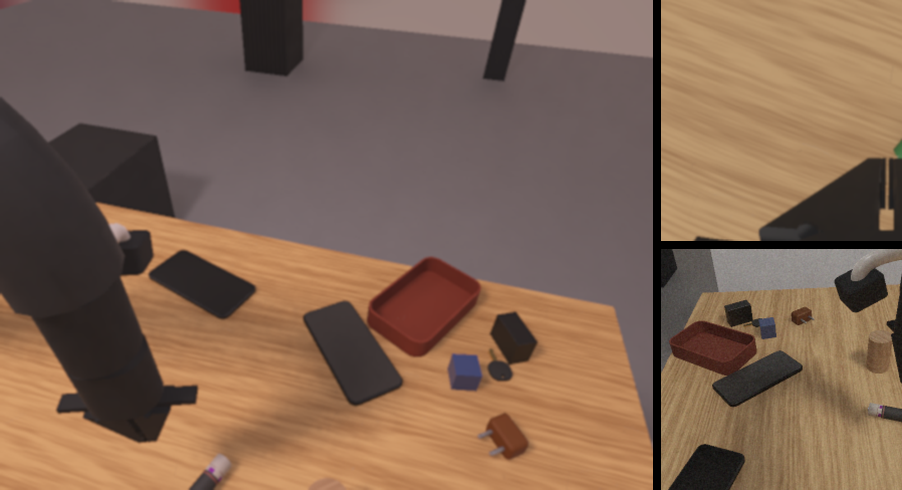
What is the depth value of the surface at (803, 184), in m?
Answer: 0.25 m
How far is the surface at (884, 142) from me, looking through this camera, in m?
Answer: 0.23 m
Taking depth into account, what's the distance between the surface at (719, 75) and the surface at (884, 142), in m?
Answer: 0.11 m
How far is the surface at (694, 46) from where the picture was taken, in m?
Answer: 0.24 m
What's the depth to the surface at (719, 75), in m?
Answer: 0.24 m
